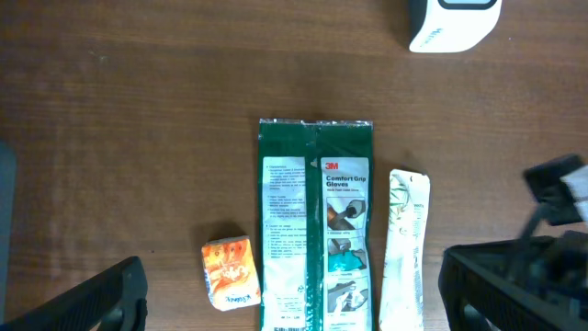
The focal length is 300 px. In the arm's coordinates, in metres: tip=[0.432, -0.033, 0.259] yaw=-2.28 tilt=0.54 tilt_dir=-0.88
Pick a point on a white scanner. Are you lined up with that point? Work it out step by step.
White scanner: at (452, 23)
Where the gripper would land: (271, 212)
Error right in the picture ≈ 0.200 m
Error up in the picture ≈ 0.217 m
Picture right, in the arm's axes = (cos(yaw), sin(yaw)) = (cos(-2.28), sin(-2.28)) = (-0.651, -0.759)
Picture up, in the arm's axes = (-sin(yaw), cos(yaw)) = (0.759, -0.651)
Move = error right * picture right + error up * picture up = 0.200 * (-0.651, -0.759) + 0.217 * (0.759, -0.651) = (0.035, -0.293) m
Target = tip + move = (0.432, -0.033) + (0.035, -0.293) = (0.467, -0.326) m
Distance to move = sqrt(0.035^2 + (-0.293)^2) = 0.295 m
Lined up (within 0.02 m)? 0.295 >= 0.02, so no
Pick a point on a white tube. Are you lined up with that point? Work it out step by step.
White tube: at (401, 306)
Where the gripper would land: (271, 212)
Error right in the picture ≈ 0.161 m
Error up in the picture ≈ -0.117 m
Picture right, in the arm's axes = (cos(yaw), sin(yaw)) = (cos(-2.28), sin(-2.28)) = (-0.651, -0.759)
Picture up, in the arm's axes = (-sin(yaw), cos(yaw)) = (0.759, -0.651)
Move = error right * picture right + error up * picture up = 0.161 * (-0.651, -0.759) + (-0.117) * (0.759, -0.651) = (-0.194, -0.046) m
Target = tip + move = (0.432, -0.033) + (-0.194, -0.046) = (0.238, -0.079) m
Distance to move = sqrt((-0.194)^2 + (-0.046)^2) = 0.199 m
Lined up (within 0.02 m)? 0.199 >= 0.02, so no
